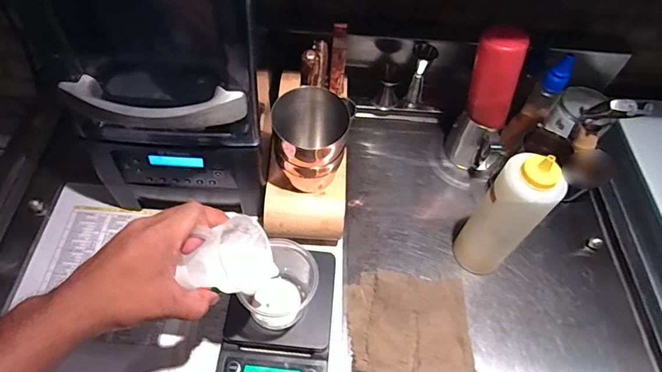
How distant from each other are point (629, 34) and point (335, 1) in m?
0.496

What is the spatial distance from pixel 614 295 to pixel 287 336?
453 millimetres

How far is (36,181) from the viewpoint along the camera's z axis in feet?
2.140

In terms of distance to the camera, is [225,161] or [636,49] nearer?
[225,161]

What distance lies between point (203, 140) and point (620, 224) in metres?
0.595

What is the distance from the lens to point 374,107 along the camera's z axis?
784 millimetres

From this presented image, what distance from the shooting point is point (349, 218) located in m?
0.674

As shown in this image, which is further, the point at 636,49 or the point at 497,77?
the point at 636,49

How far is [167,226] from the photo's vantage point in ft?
1.218

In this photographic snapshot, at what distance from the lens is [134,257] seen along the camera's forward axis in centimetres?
35.4

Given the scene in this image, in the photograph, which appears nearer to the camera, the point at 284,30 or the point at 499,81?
the point at 499,81

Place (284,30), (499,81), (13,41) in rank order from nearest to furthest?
(499,81) → (284,30) → (13,41)

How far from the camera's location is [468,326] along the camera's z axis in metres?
0.587

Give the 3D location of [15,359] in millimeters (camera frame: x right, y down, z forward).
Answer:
(-214, 118, 302)

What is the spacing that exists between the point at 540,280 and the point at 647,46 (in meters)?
0.459

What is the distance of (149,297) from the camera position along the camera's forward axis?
35.9cm

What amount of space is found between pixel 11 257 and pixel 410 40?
26.47 inches

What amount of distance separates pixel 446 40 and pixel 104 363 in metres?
0.683

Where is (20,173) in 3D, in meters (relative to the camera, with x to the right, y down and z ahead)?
(-0.450, -0.018, 0.645)

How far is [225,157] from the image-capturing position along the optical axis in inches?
21.16

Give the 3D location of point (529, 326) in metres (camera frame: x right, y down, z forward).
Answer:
(0.269, 0.191, 0.603)

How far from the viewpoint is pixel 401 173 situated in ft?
2.378

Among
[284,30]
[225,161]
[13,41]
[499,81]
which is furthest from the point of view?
[13,41]
